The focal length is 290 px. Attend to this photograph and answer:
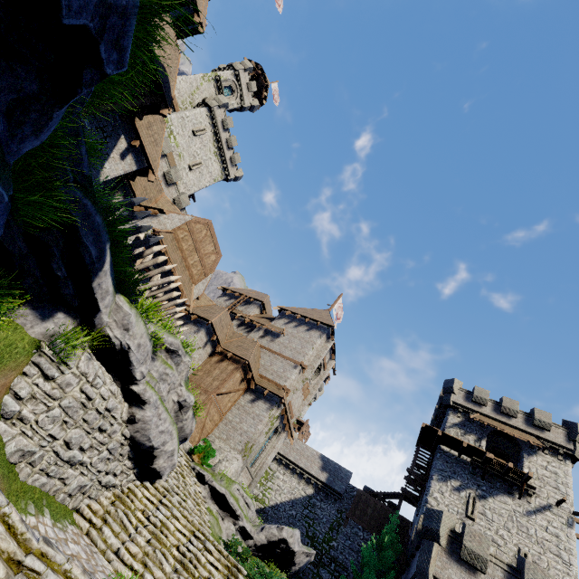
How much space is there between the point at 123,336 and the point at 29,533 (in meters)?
4.28

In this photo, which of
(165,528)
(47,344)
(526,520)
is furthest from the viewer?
(526,520)

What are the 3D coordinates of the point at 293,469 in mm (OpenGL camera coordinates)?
(487, -21478, -34625)

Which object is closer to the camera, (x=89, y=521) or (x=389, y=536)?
(x=89, y=521)

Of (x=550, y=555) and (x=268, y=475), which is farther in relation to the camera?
(x=268, y=475)

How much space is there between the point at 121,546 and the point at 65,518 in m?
1.85

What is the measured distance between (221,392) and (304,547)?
13230 millimetres

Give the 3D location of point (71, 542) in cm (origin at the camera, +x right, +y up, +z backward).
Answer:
(-535, -622, -712)

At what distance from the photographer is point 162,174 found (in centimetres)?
3194

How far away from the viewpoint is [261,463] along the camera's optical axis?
24.0m

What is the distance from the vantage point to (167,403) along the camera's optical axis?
11.1 metres

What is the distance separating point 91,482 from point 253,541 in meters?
15.8

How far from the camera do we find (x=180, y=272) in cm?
1900

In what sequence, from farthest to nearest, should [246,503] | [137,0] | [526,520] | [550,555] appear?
[526,520] → [550,555] → [246,503] → [137,0]

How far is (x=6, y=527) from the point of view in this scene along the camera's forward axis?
5.41 metres

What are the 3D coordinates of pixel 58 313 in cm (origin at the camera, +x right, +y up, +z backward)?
(-534, -55, -669)

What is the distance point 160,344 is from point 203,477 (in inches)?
466

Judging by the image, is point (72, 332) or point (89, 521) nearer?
point (72, 332)

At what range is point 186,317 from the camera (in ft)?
79.0

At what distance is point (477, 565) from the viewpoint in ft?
54.9

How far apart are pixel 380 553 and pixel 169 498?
21322 millimetres

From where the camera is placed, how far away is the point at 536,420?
27.6 m

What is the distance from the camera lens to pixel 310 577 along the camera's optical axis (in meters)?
27.1
